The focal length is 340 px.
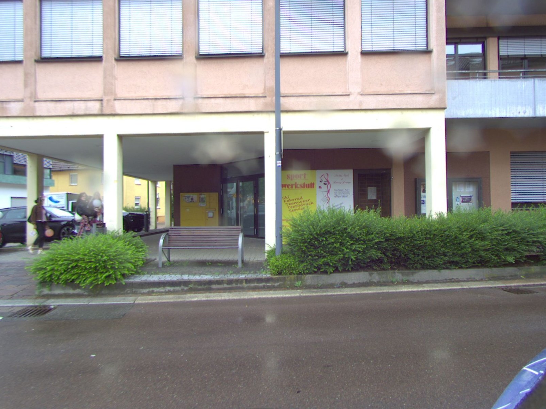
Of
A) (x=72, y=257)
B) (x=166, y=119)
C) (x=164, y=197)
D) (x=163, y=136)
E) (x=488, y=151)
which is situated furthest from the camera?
(x=164, y=197)

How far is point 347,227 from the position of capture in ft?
21.6

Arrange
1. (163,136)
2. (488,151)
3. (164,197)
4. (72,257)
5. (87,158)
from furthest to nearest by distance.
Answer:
(164,197), (87,158), (488,151), (163,136), (72,257)

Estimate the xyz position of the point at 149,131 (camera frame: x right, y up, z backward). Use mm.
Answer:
(-3035, 1728, -8212)

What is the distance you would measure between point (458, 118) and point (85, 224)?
10.8 metres

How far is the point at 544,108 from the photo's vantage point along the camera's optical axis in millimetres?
9307

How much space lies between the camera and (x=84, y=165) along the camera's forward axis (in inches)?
555

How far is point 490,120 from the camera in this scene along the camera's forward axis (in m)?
10.0

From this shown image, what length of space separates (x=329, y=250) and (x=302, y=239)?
0.57m

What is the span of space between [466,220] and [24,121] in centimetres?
1050

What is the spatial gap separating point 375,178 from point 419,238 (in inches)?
210

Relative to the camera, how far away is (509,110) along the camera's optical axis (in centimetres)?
928

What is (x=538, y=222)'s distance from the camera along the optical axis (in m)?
7.34

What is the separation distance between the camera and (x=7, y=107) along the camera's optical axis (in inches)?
320

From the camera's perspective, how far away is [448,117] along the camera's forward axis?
9634 mm

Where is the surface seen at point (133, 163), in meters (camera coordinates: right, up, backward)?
(-5.80, 1.65, -13.89)

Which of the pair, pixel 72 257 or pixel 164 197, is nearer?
pixel 72 257

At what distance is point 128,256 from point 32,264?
60.9 inches

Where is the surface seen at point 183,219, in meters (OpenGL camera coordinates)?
(-3.75, -0.61, -14.09)

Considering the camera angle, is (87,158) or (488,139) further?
(87,158)

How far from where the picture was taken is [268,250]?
776 centimetres

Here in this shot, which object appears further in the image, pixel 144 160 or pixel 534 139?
pixel 144 160

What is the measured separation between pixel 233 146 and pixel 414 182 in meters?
5.81
